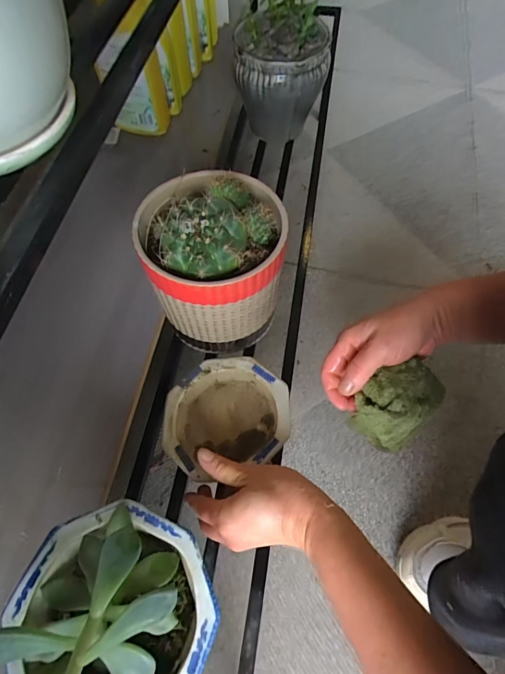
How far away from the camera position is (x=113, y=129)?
60.4cm

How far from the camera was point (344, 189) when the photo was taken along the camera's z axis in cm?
71.0

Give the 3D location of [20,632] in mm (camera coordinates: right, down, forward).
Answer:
(-126, 161, 204)

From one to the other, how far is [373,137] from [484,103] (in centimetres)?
31.3

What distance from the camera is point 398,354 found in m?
0.318

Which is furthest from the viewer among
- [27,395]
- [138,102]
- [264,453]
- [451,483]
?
[138,102]

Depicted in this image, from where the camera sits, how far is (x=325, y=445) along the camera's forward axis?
1.631 feet

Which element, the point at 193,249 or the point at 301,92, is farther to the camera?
the point at 301,92

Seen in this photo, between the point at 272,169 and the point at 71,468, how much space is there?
0.600 meters

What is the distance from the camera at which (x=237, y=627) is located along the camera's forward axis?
1.331ft

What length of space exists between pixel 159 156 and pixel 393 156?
17.74 inches

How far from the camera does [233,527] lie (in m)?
0.293

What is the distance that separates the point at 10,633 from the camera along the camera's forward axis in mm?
203

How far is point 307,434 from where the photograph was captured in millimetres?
504

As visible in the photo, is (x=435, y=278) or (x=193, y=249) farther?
(x=435, y=278)

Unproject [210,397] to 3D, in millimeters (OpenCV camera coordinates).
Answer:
(-45, 65, 404)

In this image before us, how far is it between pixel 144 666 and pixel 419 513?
1.166 feet

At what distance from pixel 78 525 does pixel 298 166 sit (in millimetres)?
683

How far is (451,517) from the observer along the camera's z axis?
44.8 cm

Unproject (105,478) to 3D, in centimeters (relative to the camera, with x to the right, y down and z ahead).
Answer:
(-14.4, 13.8, 36.8)

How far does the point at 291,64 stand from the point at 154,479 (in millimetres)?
549

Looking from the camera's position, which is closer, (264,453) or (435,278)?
(264,453)

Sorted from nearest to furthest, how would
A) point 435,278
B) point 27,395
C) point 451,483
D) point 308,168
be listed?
point 27,395 → point 451,483 → point 435,278 → point 308,168
